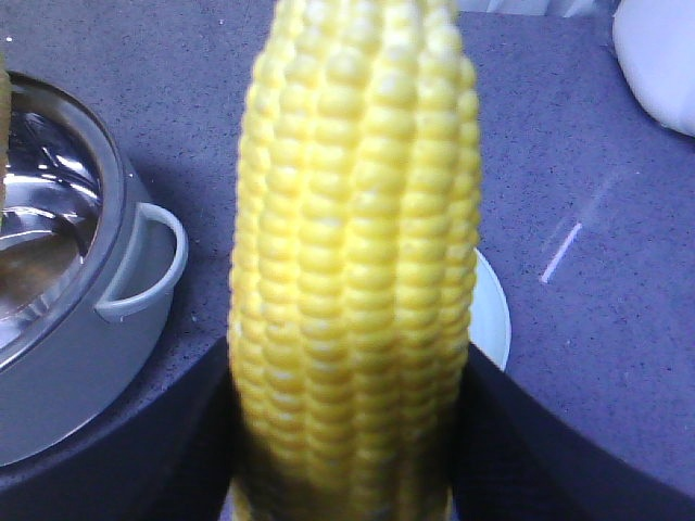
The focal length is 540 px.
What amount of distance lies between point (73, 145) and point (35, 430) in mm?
187

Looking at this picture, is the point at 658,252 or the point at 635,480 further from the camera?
the point at 658,252

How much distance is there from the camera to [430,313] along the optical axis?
0.088 metres

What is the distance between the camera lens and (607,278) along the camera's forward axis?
0.442 meters

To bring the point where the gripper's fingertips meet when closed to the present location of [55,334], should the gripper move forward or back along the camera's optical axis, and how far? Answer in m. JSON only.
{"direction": "forward", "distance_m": 0.171}

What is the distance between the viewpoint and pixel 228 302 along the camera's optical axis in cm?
43.0

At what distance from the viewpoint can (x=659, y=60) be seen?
1.634 feet

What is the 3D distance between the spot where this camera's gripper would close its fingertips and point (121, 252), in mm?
239

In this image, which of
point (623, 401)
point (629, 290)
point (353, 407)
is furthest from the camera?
point (629, 290)

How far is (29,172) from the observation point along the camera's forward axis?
429 mm

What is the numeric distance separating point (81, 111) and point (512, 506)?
15.03 inches

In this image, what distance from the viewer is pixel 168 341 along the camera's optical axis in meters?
0.411

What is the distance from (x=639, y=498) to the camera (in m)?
0.064

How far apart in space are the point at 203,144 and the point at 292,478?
0.461 metres

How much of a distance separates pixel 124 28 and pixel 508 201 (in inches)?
18.22

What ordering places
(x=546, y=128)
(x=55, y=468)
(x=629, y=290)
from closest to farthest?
(x=55, y=468) → (x=629, y=290) → (x=546, y=128)

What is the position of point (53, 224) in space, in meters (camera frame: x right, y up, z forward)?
(-0.229, 0.013, 0.428)

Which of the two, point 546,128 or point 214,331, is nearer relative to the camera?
point 214,331

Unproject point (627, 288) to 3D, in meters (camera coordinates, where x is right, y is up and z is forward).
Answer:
(0.229, -0.038, 0.438)

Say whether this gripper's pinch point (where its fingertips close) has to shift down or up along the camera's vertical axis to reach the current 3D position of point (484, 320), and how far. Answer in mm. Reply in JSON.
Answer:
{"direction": "down", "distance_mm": 31}

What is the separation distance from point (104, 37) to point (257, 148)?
61.2 cm

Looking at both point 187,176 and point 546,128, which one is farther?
point 546,128

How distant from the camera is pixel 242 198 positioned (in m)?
0.093

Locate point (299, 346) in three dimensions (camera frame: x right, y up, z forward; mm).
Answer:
(-7, -17, 87)

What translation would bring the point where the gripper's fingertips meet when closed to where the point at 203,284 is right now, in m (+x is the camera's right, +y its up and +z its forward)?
(-0.114, -0.006, 0.317)

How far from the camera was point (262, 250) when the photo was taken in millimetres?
88

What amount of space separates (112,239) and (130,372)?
104 millimetres
